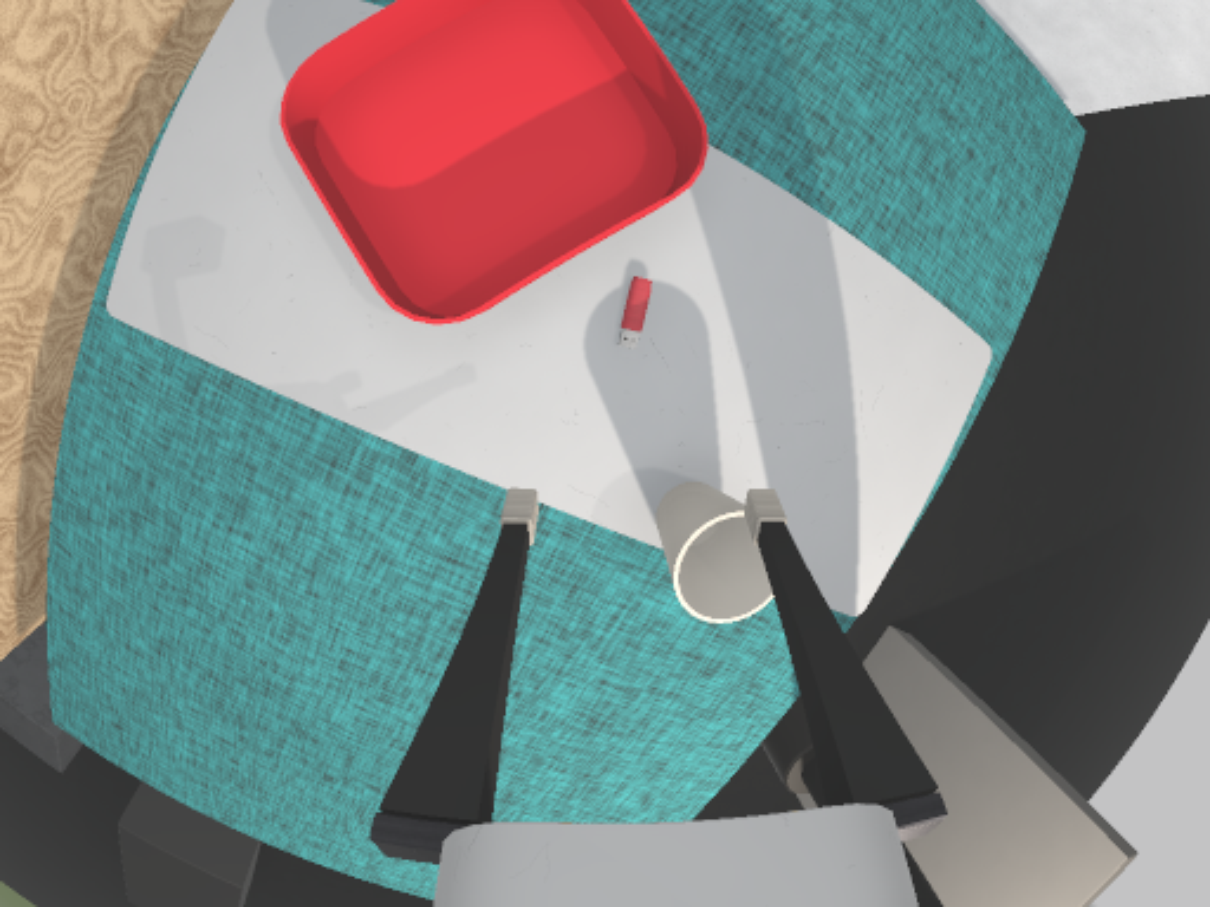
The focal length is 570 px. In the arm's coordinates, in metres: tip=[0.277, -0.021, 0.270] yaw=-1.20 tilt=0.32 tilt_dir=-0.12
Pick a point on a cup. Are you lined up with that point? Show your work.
Cup: pixel (714, 558)
Spot straight below the gripper: (571, 388)
Gap right in the picture: about 0.099 m
Gap up in the picture: about -0.121 m
Picture right, in the arm's axes = (cos(yaw), sin(yaw)) = (cos(-1.20), sin(-1.20)) = (0.362, -0.932)
Picture up, in the arm's axes = (-sin(yaw), cos(yaw)) = (0.932, 0.362)
Move = gap right * picture right + gap up * picture up = 0.099 * (0.362, -0.932) + (-0.121) * (0.932, 0.362) = (-0.077, -0.136) m
Target = tip + move = (0.277, -0.021) + (-0.077, -0.136) = (0.200, -0.157) m
Length of the move = sqrt((-0.077)^2 + (-0.136)^2) = 0.156 m
Lined up (within 0.02 m)? 0.156 >= 0.02, so no
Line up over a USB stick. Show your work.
USB stick: pixel (634, 312)
Spot straight below the gripper: (571, 388)
Gap right in the picture: about 0.041 m
Gap up in the picture: about 0.052 m
Picture right, in the arm's axes = (cos(yaw), sin(yaw)) = (cos(-1.20), sin(-1.20)) = (0.362, -0.932)
Picture up, in the arm's axes = (-sin(yaw), cos(yaw)) = (0.932, 0.362)
Move = gap right * picture right + gap up * picture up = 0.041 * (0.362, -0.932) + 0.052 * (0.932, 0.362) = (0.063, -0.019) m
Target = tip + move = (0.277, -0.021) + (0.063, -0.019) = (0.340, -0.040) m
Length of the move = sqrt(0.063^2 + (-0.019)^2) = 0.066 m
Lined up before the move (within 0.02 m)? 0.066 >= 0.02, so no
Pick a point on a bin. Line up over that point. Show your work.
Bin: pixel (488, 142)
Spot straight below the gripper: (571, 388)
Gap right in the picture: about -0.056 m
Gap up in the picture: about 0.168 m
Picture right, in the arm's axes = (cos(yaw), sin(yaw)) = (cos(-1.20), sin(-1.20)) = (0.362, -0.932)
Picture up, in the arm's axes = (-sin(yaw), cos(yaw)) = (0.932, 0.362)
Move = gap right * picture right + gap up * picture up = -0.056 * (0.362, -0.932) + 0.168 * (0.932, 0.362) = (0.136, 0.113) m
Target = tip + move = (0.277, -0.021) + (0.136, 0.113) = (0.413, 0.092) m
Length of the move = sqrt(0.136^2 + 0.113^2) = 0.177 m
Lined up before the move (within 0.02 m)? 0.177 >= 0.02, so no
